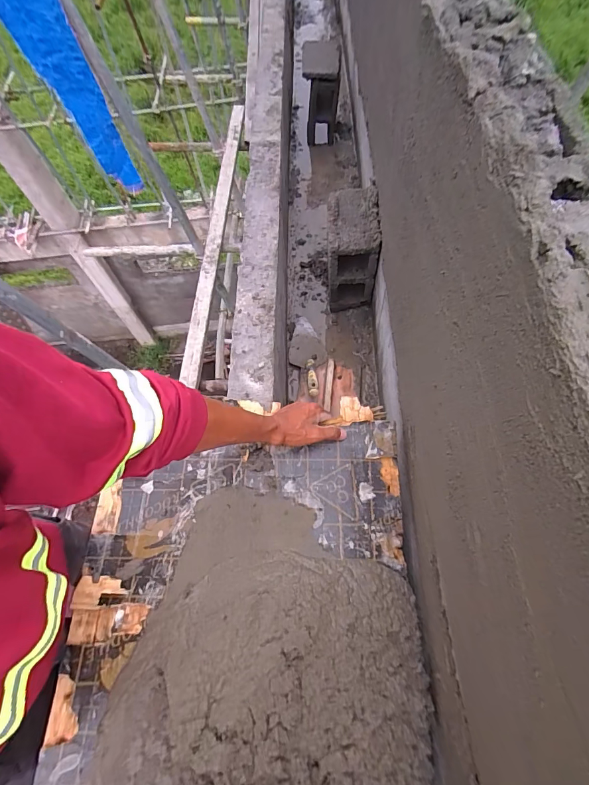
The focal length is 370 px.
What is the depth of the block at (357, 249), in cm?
105.4
